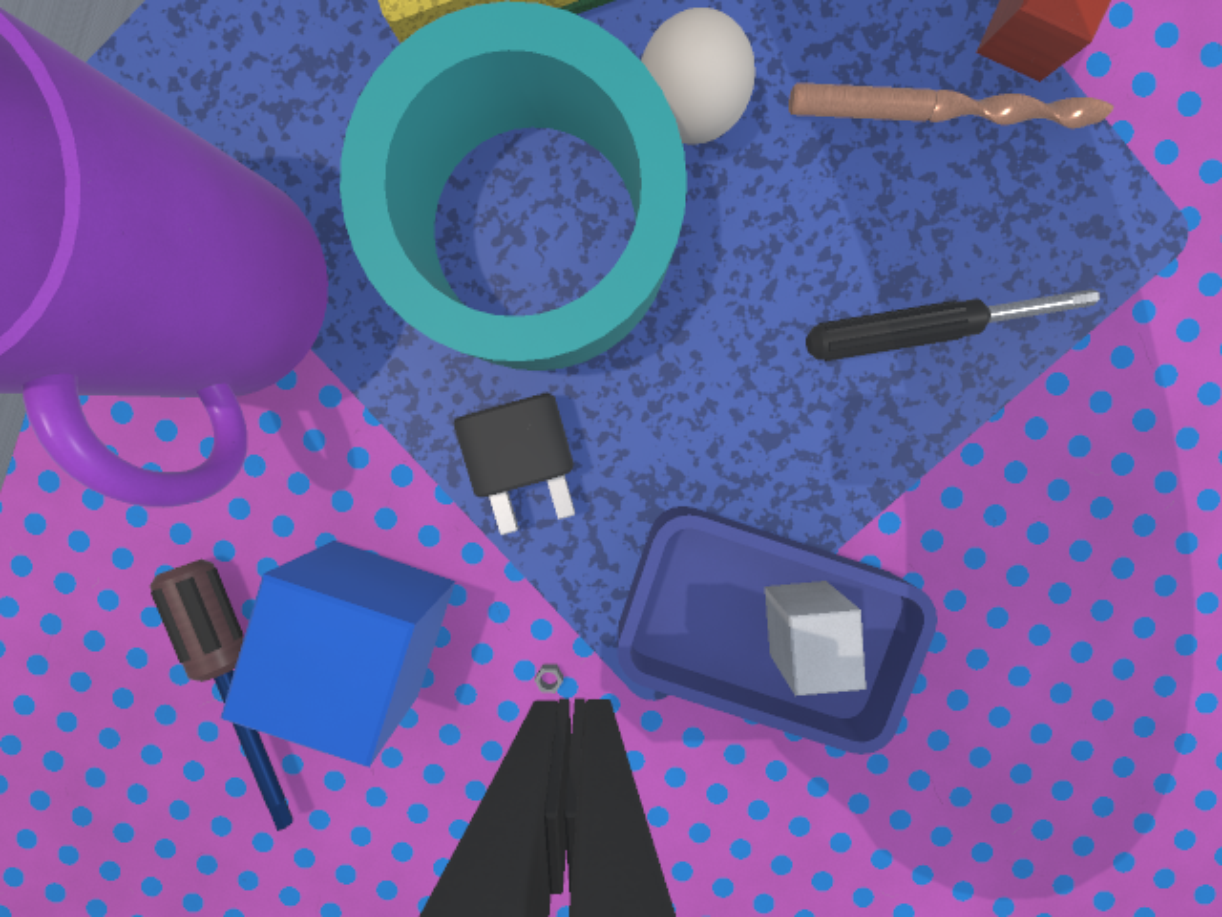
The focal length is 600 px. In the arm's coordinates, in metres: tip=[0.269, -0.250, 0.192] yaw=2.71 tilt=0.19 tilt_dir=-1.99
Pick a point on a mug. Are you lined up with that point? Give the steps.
Mug: pixel (138, 270)
Going straight down, the gripper lands at: (595, 571)
Error right in the picture ≈ -0.100 m
Error up in the picture ≈ 0.099 m
Picture right, in the arm's axes = (cos(yaw), sin(yaw)) = (cos(2.71), sin(2.71)) = (-0.908, 0.418)
Picture up, in the arm's axes = (-sin(yaw), cos(yaw)) = (-0.418, -0.908)
Move = error right * picture right + error up * picture up = -0.100 * (-0.908, 0.418) + 0.099 * (-0.418, -0.908) = (0.049, -0.132) m
Target = tip + move = (0.269, -0.250) + (0.049, -0.132) = (0.318, -0.382) m
Distance to move = sqrt(0.049^2 + (-0.132)^2) = 0.141 m
Lined up (within 0.02 m)? 0.141 >= 0.02, so no
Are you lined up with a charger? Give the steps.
Charger: pixel (516, 453)
Going straight down, the gripper lands at: (595, 571)
Error right in the picture ≈ -0.024 m
Error up in the picture ≈ 0.050 m
Picture right, in the arm's axes = (cos(yaw), sin(yaw)) = (cos(2.71), sin(2.71)) = (-0.908, 0.418)
Picture up, in the arm's axes = (-sin(yaw), cos(yaw)) = (-0.418, -0.908)
Move = error right * picture right + error up * picture up = -0.024 * (-0.908, 0.418) + 0.050 * (-0.418, -0.908) = (0.001, -0.055) m
Target = tip + move = (0.269, -0.250) + (0.001, -0.055) = (0.270, -0.305) m
Distance to move = sqrt(0.001^2 + (-0.055)^2) = 0.055 m
Lined up (within 0.02 m)? 0.055 >= 0.02, so no
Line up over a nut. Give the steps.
Nut: pixel (548, 686)
Going straight down, the gripper lands at: (595, 571)
Error right in the picture ≈ -0.019 m
Error up in the picture ≈ -0.046 m
Picture right, in the arm's axes = (cos(yaw), sin(yaw)) = (cos(2.71), sin(2.71)) = (-0.908, 0.418)
Picture up, in the arm's axes = (-sin(yaw), cos(yaw)) = (-0.418, -0.908)
Move = error right * picture right + error up * picture up = -0.019 * (-0.908, 0.418) + (-0.046) * (-0.418, -0.908) = (0.036, 0.034) m
Target = tip + move = (0.269, -0.250) + (0.036, 0.034) = (0.305, -0.216) m
Distance to move = sqrt(0.036^2 + 0.034^2) = 0.050 m
Lined up already (within 0.02 m)? 0.050 >= 0.02, so no
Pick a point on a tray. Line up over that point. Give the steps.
Tray: pixel (730, 639)
Going straight down, the gripper lands at: (595, 571)
Error right in the picture ≈ 0.052 m
Error up in the picture ≈ -0.028 m
Picture right, in the arm's axes = (cos(yaw), sin(yaw)) = (cos(2.71), sin(2.71)) = (-0.908, 0.418)
Picture up, in the arm's axes = (-sin(yaw), cos(yaw)) = (-0.418, -0.908)
Move = error right * picture right + error up * picture up = 0.052 * (-0.908, 0.418) + (-0.028) * (-0.418, -0.908) = (-0.036, 0.047) m
Target = tip + move = (0.269, -0.250) + (-0.036, 0.047) = (0.233, -0.203) m
Distance to move = sqrt((-0.036)^2 + 0.047^2) = 0.059 m
Lined up already (within 0.02 m)? 0.059 >= 0.02, so no
